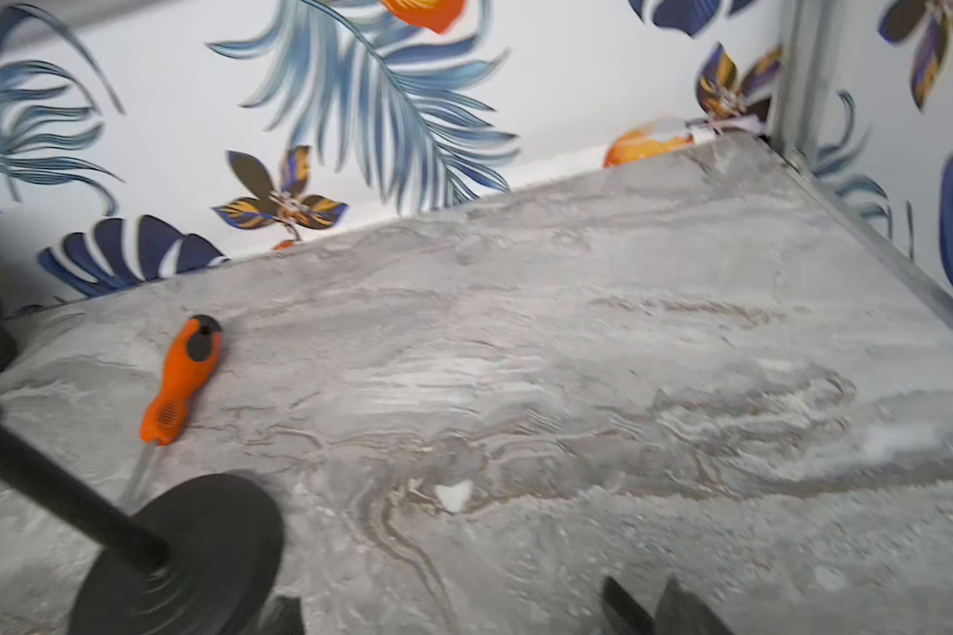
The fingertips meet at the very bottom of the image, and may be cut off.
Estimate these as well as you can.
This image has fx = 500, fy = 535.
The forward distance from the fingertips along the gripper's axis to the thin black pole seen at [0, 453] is 0.096 m.
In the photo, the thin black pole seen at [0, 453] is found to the left of the gripper.
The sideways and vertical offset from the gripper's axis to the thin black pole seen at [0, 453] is 0.196 m left and 0.039 m down.
